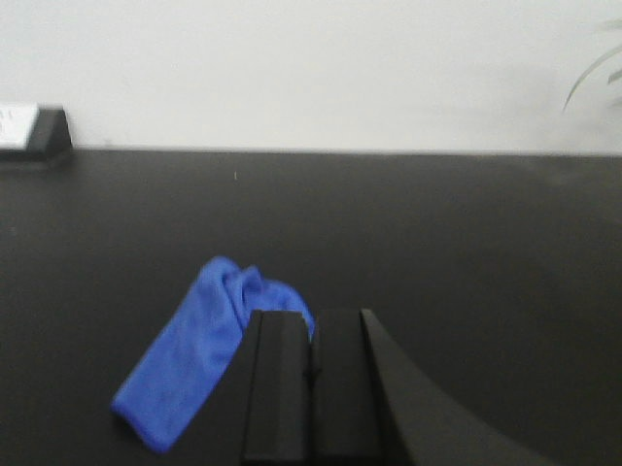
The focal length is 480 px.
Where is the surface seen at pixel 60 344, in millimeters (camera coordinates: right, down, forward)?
(-189, 98, 366)

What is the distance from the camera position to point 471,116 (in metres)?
0.82

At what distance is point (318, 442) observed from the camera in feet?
0.26

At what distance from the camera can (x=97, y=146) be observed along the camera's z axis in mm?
791

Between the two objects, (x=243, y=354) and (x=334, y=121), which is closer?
(x=243, y=354)

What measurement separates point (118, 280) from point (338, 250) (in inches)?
8.60

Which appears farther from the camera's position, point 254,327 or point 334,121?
point 334,121

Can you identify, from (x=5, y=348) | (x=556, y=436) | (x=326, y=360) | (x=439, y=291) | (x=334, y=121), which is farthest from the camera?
(x=334, y=121)

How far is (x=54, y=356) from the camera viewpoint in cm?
35.4

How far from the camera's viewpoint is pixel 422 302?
433 mm

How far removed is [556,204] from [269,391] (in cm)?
65.0

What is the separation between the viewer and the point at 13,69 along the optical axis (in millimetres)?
736

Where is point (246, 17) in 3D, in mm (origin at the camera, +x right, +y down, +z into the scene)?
(-97, -298, 731)

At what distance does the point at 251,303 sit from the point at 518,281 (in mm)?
263

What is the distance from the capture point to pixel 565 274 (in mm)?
483

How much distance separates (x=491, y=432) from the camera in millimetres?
70

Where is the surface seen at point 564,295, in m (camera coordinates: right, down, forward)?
(0.236, 0.076, 0.450)

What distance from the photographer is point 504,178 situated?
725 mm

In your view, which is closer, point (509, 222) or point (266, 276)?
point (266, 276)

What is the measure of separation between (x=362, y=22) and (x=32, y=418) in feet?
2.17

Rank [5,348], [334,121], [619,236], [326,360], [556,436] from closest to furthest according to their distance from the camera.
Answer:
[326,360], [556,436], [5,348], [619,236], [334,121]

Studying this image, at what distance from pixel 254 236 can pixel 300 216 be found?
73mm

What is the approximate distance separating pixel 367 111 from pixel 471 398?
561 mm
